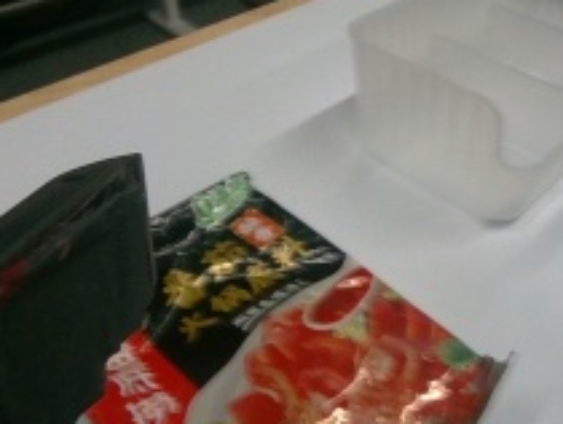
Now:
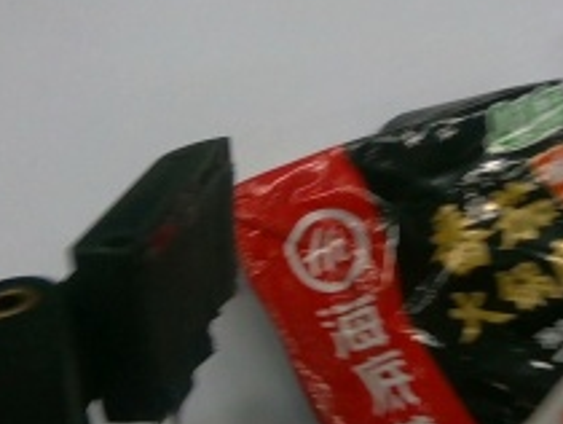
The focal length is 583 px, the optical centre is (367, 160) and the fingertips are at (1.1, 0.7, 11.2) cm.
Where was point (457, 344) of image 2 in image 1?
[184, 346]
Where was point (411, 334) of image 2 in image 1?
[153, 350]
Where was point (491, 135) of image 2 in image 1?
[199, 215]
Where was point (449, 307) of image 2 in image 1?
[178, 327]
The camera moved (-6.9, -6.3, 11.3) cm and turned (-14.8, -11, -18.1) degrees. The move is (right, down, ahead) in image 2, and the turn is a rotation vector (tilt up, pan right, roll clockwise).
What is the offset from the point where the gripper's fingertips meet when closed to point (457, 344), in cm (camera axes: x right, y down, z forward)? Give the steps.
In image 1: (184, 346)
Lens distortion: small
With the camera's turn undone = (184, 346) rotated by (14.8, 11, 18.1) degrees = (283, 144)
Shift in y = 144 - 344 = -200 px
Pixels from centre = 144 - 160 = -16 px
Depth = (focal length × move down - pixels from centre × move ahead) / shift = (583 × (-6.3) - (-16) × 11.3) / (-200) = (-3672.9 - (-180.8)) / (-200) = -3492.1 / (-200) = 17.5 cm
Right of the camera = (x - centre x) × depth / focal length = (457 - 367) × 17.5 / 583 = 2.7 cm
Down from the camera = (y - centre y) × depth / focal length = (344 - 160) × 17.5 / 583 = 5.5 cm
From the fingertips = (right, down, depth) - fingertips = (2.7, 5.5, 17.5) - (1.1, 0.7, 11.2) = (1.6, 4.8, 6.3) cm
Between the fingers? no
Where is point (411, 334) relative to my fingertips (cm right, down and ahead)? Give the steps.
In image 1: (153, 350)
Lens distortion: small
With the camera's turn undone = (153, 350) rotated by (14.8, 11, 18.1) degrees = (256, 138)
Shift in y = 138 - 334 = -196 px
Pixels from centre = 138 - 160 = -22 px
Depth = (focal length × move down - pixels from centre × move ahead) / shift = (583 × (-6.3) - (-22) × 11.3) / (-196) = (-3672.9 - (-248.6)) / (-196) = -3424.3 / (-196) = 17.5 cm
Right of the camera = (x - centre x) × depth / focal length = (411 - 367) × 17.5 / 583 = 1.3 cm
Down from the camera = (y - centre y) × depth / focal length = (334 - 160) × 17.5 / 583 = 5.2 cm
From the fingertips = (right, down, depth) - fingertips = (1.3, 5.2, 17.5) - (1.1, 0.7, 11.2) = (0.2, 4.5, 6.3) cm
Between the fingers? no
